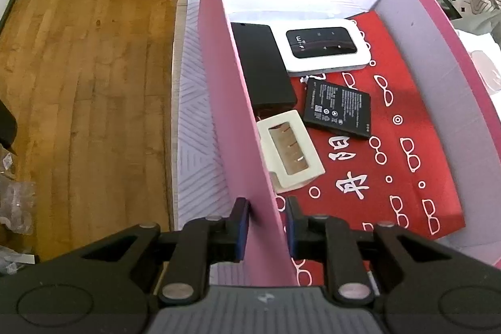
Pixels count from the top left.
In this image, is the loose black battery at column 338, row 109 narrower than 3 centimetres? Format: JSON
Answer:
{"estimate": false}
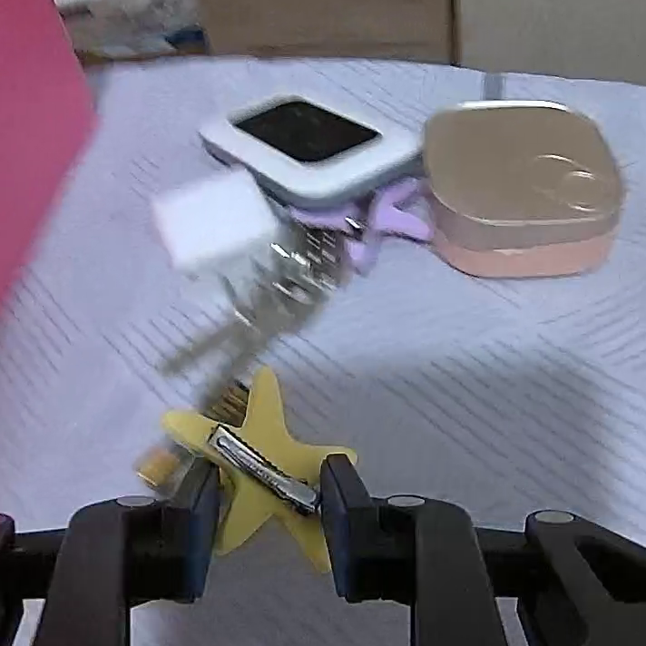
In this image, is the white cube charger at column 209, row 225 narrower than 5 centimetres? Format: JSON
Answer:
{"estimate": true}
